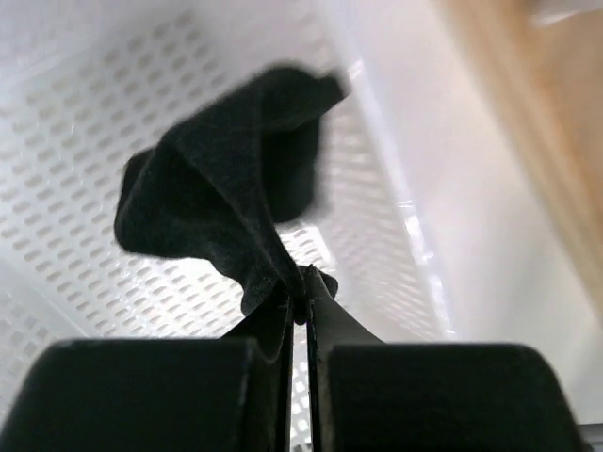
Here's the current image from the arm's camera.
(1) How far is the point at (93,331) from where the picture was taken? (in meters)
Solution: 0.258 m
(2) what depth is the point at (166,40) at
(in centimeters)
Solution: 20.8 cm
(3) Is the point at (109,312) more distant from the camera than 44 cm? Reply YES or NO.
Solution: NO
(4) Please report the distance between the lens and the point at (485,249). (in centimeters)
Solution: 34.8 cm
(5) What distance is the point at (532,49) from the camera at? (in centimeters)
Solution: 23.2 cm
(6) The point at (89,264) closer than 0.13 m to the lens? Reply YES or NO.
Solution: NO
